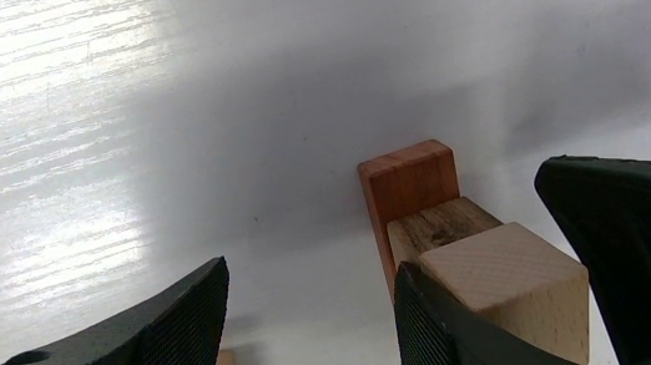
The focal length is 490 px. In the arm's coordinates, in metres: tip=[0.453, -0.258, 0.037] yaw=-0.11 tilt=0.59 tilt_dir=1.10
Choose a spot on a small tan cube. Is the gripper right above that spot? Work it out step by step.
Small tan cube: at (508, 274)
Going straight down, the gripper lands at: (294, 235)
Error right in the picture ≈ 0.041 m
Error up in the picture ≈ 0.013 m, after correcting for the viewing angle (in raw pixels, the point is below the landing spot)
Picture right, in the arm's axes = (cos(yaw), sin(yaw)) = (cos(-0.11), sin(-0.11)) = (0.994, -0.110)
Picture up, in the arm's axes = (-sin(yaw), cos(yaw)) = (0.110, 0.994)
Move = error right × picture right + error up × picture up = 0.041 × (0.994, -0.110) + 0.013 × (0.110, 0.994) = (0.042, 0.008) m
New position = tip + move = (0.453, -0.258) + (0.042, 0.008) = (0.495, -0.250) m
Distance to move = √(0.042² + 0.008²) = 0.043 m
Lined up (within 0.02 m)? 0.043 ≥ 0.02, so no
